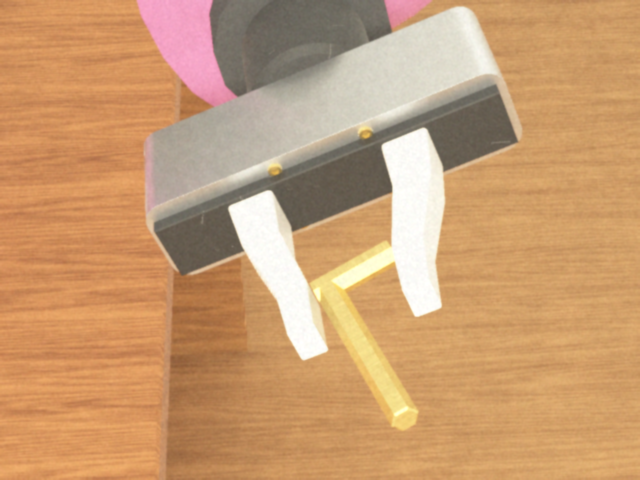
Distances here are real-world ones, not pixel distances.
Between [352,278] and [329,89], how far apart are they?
0.087 meters

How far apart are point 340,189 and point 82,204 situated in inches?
13.14

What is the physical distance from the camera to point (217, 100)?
1.983 ft

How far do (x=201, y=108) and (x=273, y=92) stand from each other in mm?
864

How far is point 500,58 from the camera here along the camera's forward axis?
2.015 metres

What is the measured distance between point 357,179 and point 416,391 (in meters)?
1.125

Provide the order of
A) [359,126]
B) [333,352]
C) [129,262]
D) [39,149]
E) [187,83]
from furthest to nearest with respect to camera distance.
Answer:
[333,352] > [39,149] > [129,262] > [187,83] > [359,126]

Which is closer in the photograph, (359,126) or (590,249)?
(359,126)

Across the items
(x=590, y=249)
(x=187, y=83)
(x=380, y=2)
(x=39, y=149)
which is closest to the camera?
(x=380, y=2)

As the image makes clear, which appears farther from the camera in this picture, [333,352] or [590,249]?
[590,249]

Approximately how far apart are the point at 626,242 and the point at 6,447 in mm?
1219

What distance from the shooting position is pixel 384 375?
388 millimetres

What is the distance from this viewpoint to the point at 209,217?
47.1 cm

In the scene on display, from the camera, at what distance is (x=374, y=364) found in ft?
1.288

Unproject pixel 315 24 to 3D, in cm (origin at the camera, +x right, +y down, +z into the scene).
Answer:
(-0.2, -8.1, 51.0)

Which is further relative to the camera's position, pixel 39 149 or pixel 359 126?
pixel 39 149

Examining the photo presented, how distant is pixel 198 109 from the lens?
1.354 meters

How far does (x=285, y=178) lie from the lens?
0.465m

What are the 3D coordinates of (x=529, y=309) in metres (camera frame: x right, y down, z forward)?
(0.257, 0.085, 1.659)

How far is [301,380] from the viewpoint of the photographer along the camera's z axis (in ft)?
5.205

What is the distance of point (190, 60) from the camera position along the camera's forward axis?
604 mm

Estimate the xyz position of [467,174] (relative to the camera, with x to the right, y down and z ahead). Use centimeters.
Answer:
(20.0, -8.9, 183.5)

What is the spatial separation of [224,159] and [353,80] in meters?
0.054
